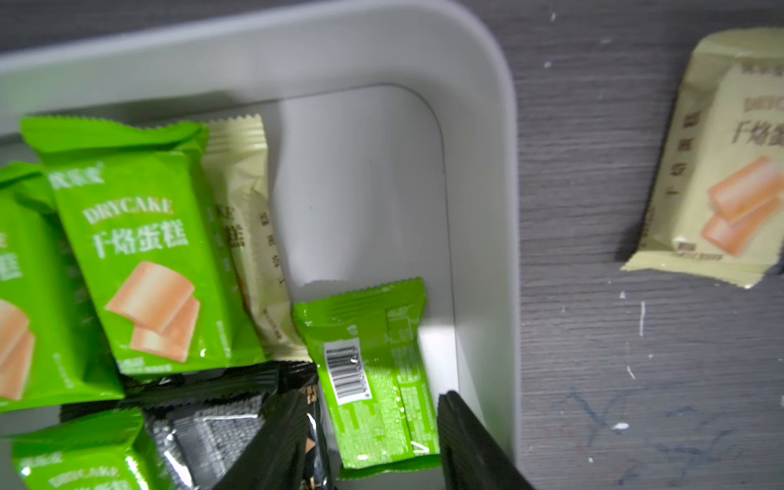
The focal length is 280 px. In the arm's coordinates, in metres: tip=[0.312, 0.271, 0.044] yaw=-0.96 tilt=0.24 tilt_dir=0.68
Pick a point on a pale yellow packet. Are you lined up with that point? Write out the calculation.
Pale yellow packet: pixel (235, 155)
Spot straight below the gripper: (384, 376)
Gap right in the picture ≈ -0.047 m
Gap up in the picture ≈ 0.077 m
Picture right, in the arm's axes = (cos(yaw), sin(yaw)) = (cos(-0.96), sin(-0.96)) = (0.574, -0.819)
Picture up, in the arm's axes = (-sin(yaw), cos(yaw)) = (0.819, 0.574)
Move = gap right · picture right + gap up · picture up = -0.047 · (0.574, -0.819) + 0.077 · (0.819, 0.574) = (0.036, 0.083) m
Goal = tip + move = (0.312, 0.271) + (0.036, 0.083) = (0.348, 0.354) m
Length of the move = √(0.036² + 0.083²) = 0.090 m
Lined up (within 0.02 m)? 0.090 ≥ 0.02, so no
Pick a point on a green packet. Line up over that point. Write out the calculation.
Green packet: pixel (134, 205)
Spot straight below the gripper: (384, 376)
Gap right in the picture ≈ -0.069 m
Gap up in the picture ≈ 0.064 m
Picture right, in the arm's axes = (cos(yaw), sin(yaw)) = (cos(-0.96), sin(-0.96)) = (0.574, -0.819)
Picture up, in the arm's axes = (-sin(yaw), cos(yaw)) = (0.819, 0.574)
Move = gap right · picture right + gap up · picture up = -0.069 · (0.574, -0.819) + 0.064 · (0.819, 0.574) = (0.013, 0.093) m
Goal = tip + move = (0.312, 0.271) + (0.013, 0.093) = (0.325, 0.364) m
Length of the move = √(0.013² + 0.093²) = 0.094 m
Lined up already (within 0.02 m)? 0.094 ≥ 0.02, so no
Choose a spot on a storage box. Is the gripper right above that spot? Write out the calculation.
Storage box: pixel (377, 85)
Spot straight below the gripper: (384, 376)
Gap right in the picture ≈ -0.004 m
Gap up in the picture ≈ 0.101 m
Picture right, in the arm's axes = (cos(yaw), sin(yaw)) = (cos(-0.96), sin(-0.96)) = (0.574, -0.819)
Picture up, in the arm's axes = (-sin(yaw), cos(yaw)) = (0.819, 0.574)
Move = gap right · picture right + gap up · picture up = -0.004 · (0.574, -0.819) + 0.101 · (0.819, 0.574) = (0.080, 0.061) m
Goal = tip + move = (0.312, 0.271) + (0.080, 0.061) = (0.392, 0.332) m
Length of the move = √(0.080² + 0.061²) = 0.101 m
Lined up (within 0.02 m)? 0.101 ≥ 0.02, so no
